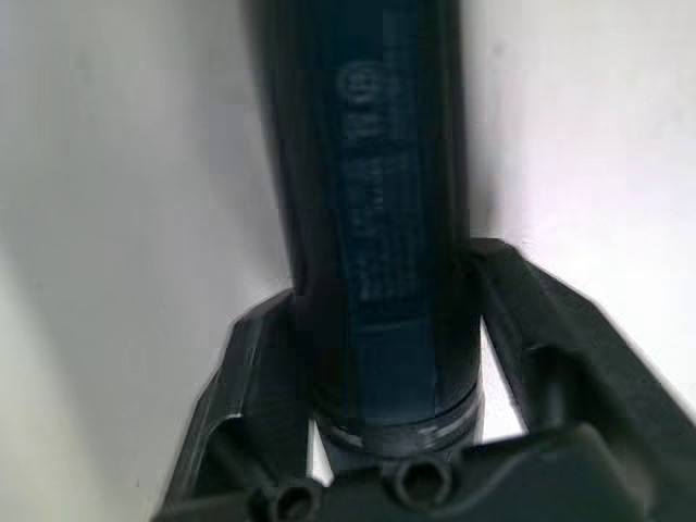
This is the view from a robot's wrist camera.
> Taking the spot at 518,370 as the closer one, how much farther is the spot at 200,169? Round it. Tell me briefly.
My estimate is 1 inch.
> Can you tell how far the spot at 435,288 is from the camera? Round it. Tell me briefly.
That's 3 inches.
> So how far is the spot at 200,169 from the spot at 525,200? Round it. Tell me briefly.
3 inches
